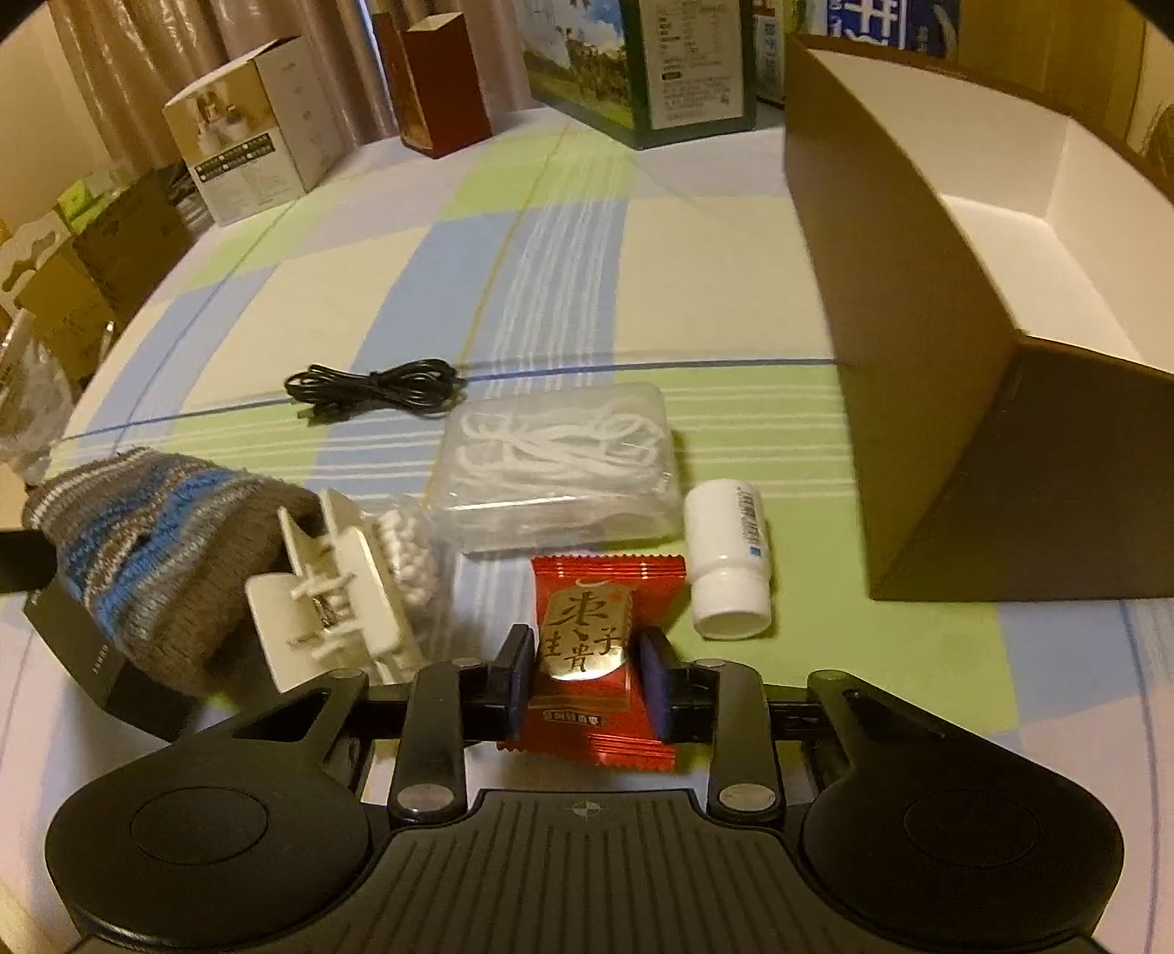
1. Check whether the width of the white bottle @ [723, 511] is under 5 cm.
yep
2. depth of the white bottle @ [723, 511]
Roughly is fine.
About 17 cm from the camera.
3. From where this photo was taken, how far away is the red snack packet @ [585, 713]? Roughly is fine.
Roughly 12 cm from the viewpoint.
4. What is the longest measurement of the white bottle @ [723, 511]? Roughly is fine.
It comes to about 5 cm.
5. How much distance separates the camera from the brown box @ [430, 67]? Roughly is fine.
It's about 36 cm away.
